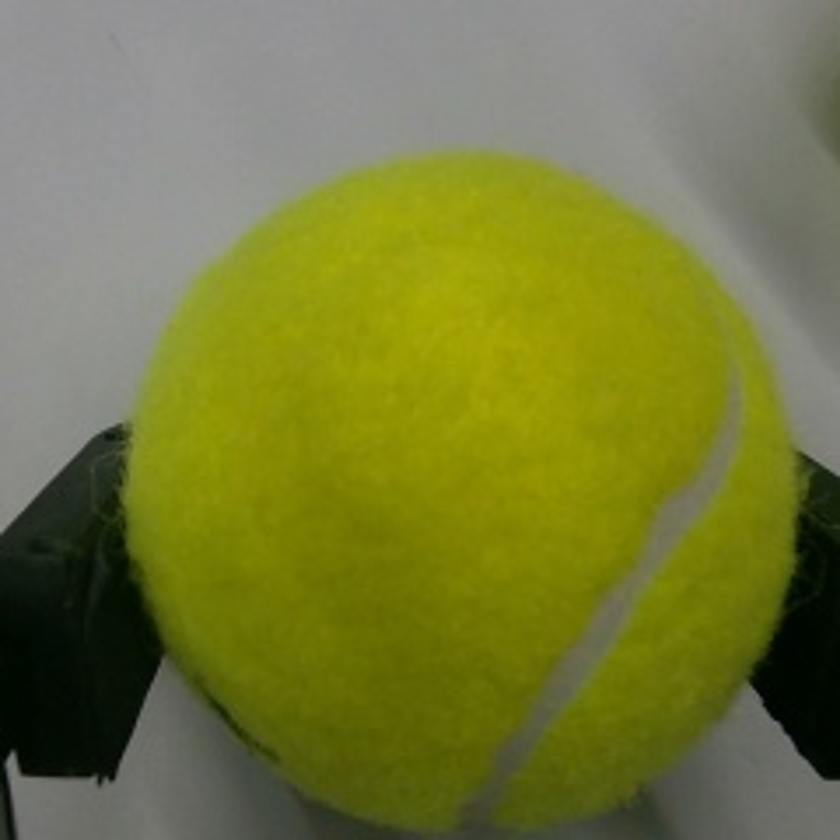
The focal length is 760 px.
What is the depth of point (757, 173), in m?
0.13
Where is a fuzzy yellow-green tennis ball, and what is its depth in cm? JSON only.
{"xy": [463, 495], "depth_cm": 5.3}
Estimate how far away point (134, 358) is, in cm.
12.6
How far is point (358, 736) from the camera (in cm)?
5.7
